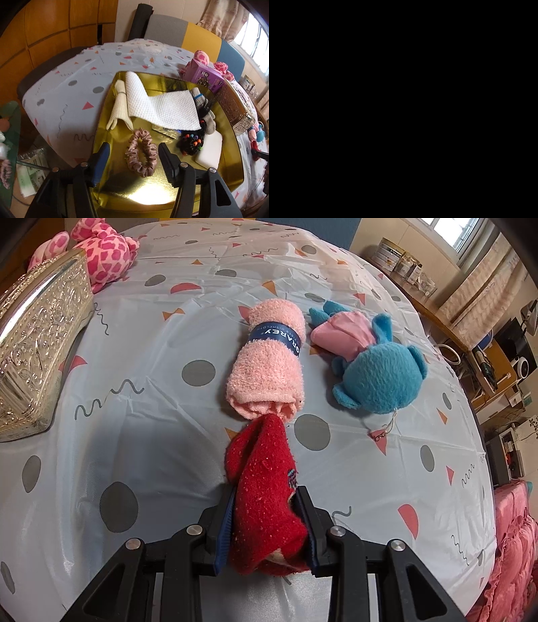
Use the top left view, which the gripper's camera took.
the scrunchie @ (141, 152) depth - 16.2 cm
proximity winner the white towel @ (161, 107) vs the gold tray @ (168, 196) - The gold tray
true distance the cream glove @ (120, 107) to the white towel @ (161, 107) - 8.1 cm
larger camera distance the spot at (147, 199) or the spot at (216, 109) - The spot at (216, 109)
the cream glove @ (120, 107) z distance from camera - 16.4 cm
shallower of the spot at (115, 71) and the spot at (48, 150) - The spot at (48, 150)
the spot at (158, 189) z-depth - 13.1 cm
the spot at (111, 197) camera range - 11.7 cm
